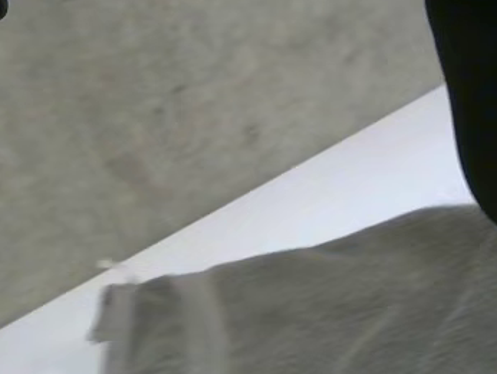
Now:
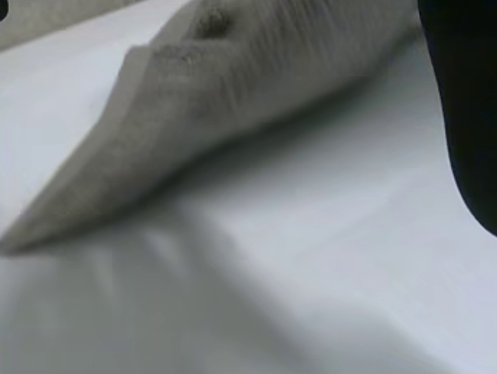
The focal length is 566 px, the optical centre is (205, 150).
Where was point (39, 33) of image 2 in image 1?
[47, 298]
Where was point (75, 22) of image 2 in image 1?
[81, 281]
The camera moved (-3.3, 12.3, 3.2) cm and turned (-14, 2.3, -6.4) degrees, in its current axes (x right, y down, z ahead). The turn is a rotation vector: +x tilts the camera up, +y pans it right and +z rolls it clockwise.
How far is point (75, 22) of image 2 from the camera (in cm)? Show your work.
Match in image 1: (81, 281)
Lens distortion: small
Corrected for the turn = (81, 281) rotated by (14, -2.3, 6.4) degrees = (54, 126)
Disparity in y = 126 - 22 = 104 px
Pixels from centre = 126 - 150 = -24 px
Depth = (focal length * move down - pixels from centre * move ahead) / disparity = (566 * 12.3 - (-24) * 3.2) / 104 = (6961.8 - (-76.8)) / 104 = 7038.6 / 104 = 67.7 cm
